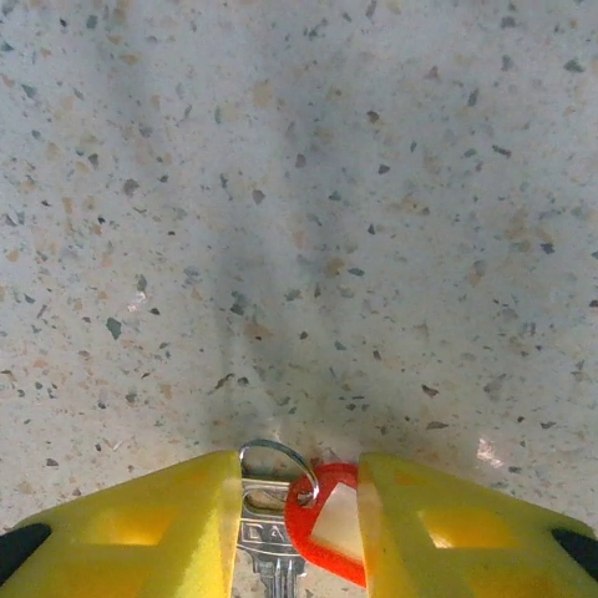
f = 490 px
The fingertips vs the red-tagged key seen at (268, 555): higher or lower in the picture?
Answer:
The fingertips are higher in the picture.
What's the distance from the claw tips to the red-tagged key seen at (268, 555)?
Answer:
The gap from the gripper tips to the red-tagged key seen at (268, 555) is around 2.8 centimetres.
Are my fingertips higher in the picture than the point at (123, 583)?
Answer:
Yes.
